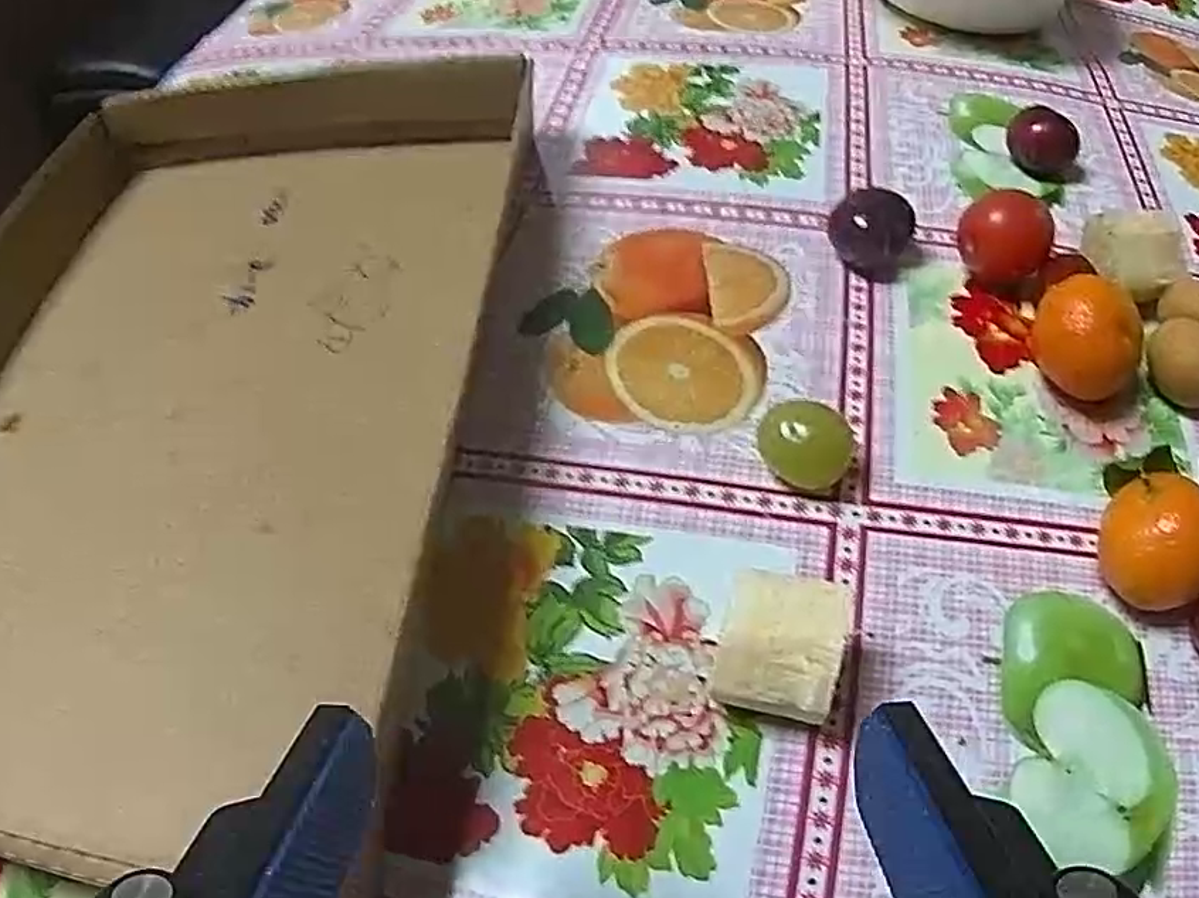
What width must the gripper clear to close on the pale fruit chunk near <778, 663>? Use cm.

roughly 2.5cm

Tell me the distance between the camera and the cardboard tray. Use cm.

roughly 22.8cm

Which is nearest the camera out of the pale fruit chunk near <778, 663> and the red tomato near <1006, 228>?

the pale fruit chunk

